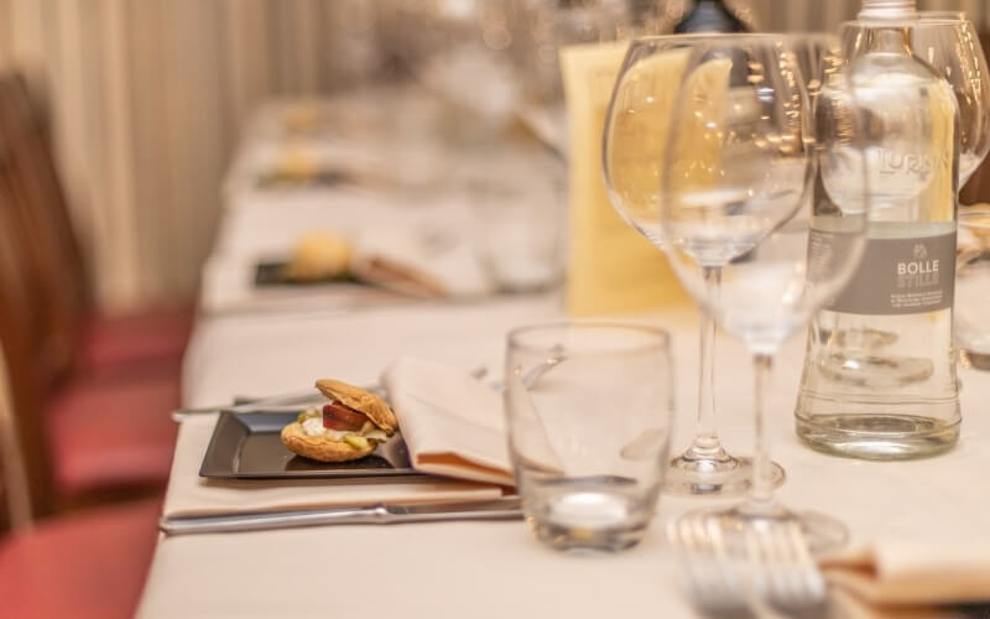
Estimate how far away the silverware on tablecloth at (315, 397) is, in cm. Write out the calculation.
Opposite edges: (171, 411), (493, 375)
Real span across the line of sight ≈ 18.9 cm
Apparent span = √((493 − 171)² + (411 − 375)²) = 324 px
Focal length ≈ 2500 px
Distance = focal length × real span ÷ apparent span = 2500 × 18.9 ÷ 324 = 145.8 cm
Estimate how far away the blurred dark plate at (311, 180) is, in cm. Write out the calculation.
Opposite edges: (257, 180), (351, 179)
Real span across the line of sight ≈ 12.0 cm
Apparent span = √((351 − 257)² + (180 − 179)²) = 94 px
Distance = focal length × real span ÷ apparent span = 2500 × 12.0 ÷ 94 = 319.1 cm
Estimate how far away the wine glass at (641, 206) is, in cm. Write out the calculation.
Opposite edges: (649, 37), (695, 493)
Real span across the line of sight ≈ 24.9 cm
Apparent span = √((695 − 649)² + (493 − 37)²) = 458 px
Distance = focal length × real span ÷ apparent span = 2500 × 24.9 ÷ 458 = 135.9 cm
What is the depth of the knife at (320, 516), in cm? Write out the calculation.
Opposite edges: (160, 525), (521, 507)
Real span across the line of sight ≈ 18.4 cm
Apparent span = √((521 − 160)² + (525 − 507)²) = 361 px
Distance = focal length × real span ÷ apparent span = 2500 × 18.4 ÷ 361 = 127.4 cm
